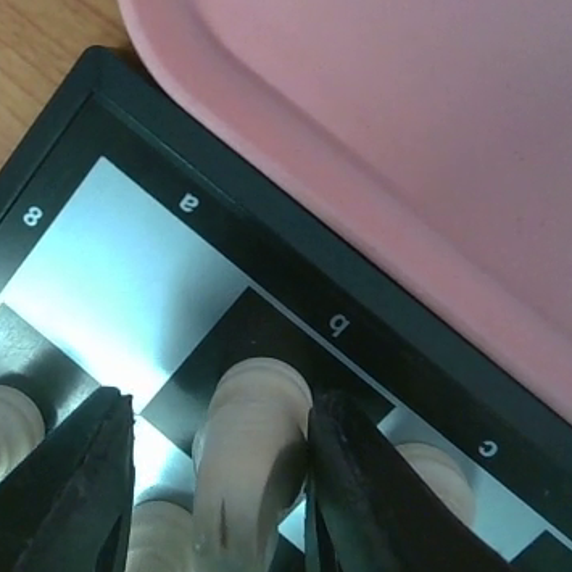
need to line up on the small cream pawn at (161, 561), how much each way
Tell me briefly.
1.0cm to the left and 2.8cm down should do it.

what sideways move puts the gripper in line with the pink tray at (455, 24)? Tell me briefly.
For the pink tray: 3.9cm to the right.

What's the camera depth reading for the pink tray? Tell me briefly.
About 10.7cm.

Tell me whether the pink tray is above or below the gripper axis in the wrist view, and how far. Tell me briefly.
Just 5.3cm up.

